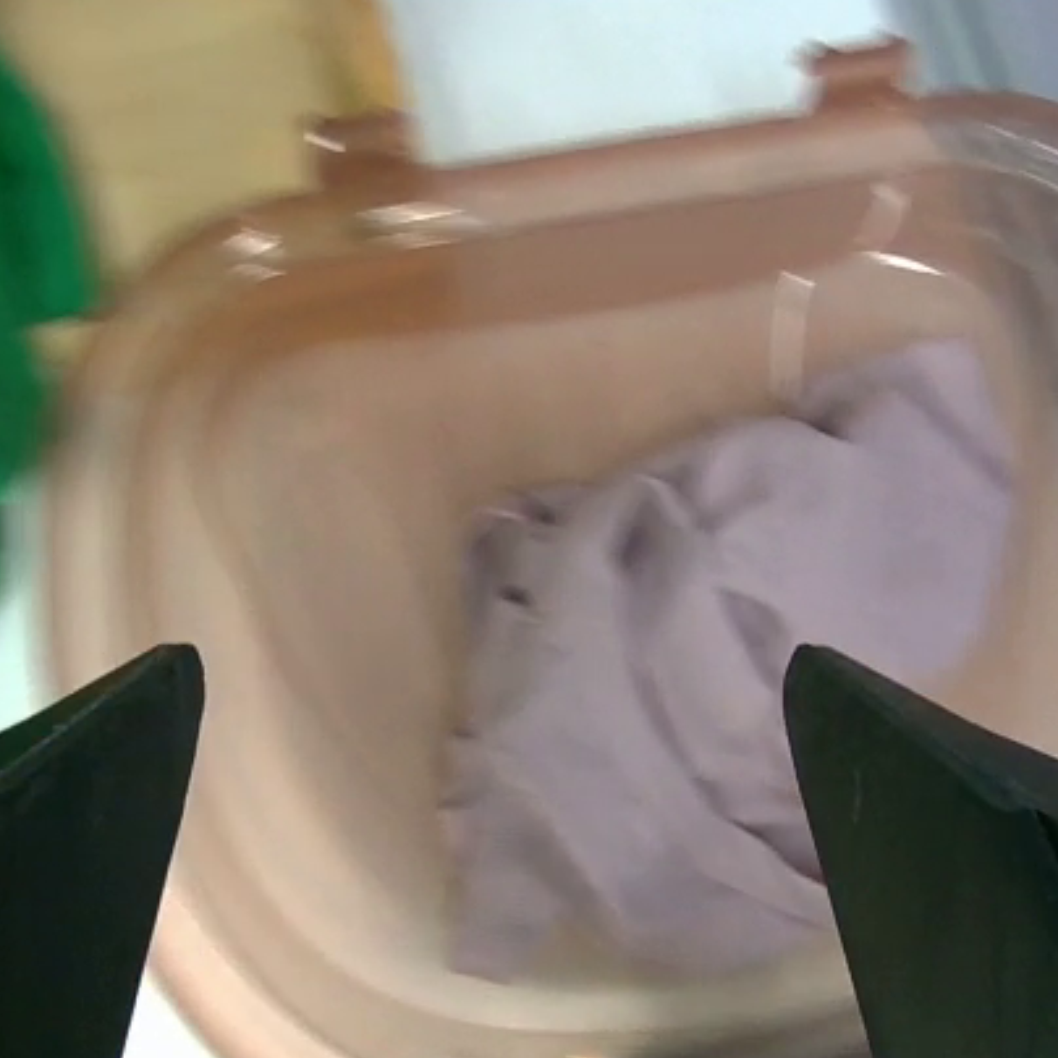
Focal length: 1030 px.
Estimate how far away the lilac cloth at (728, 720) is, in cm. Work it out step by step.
Actual span: about 20.7 cm
Edge pixels: (722, 434), (735, 968)
Span in the image = sqrt((735 - 722)^2 + (968 - 434)^2) = 534 px
Distance = focal length * actual span / span in the image = 1030 * 20.7 / 534 = 39.9 cm
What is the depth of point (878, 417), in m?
0.42
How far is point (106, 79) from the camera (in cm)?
47.7
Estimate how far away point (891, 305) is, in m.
0.46
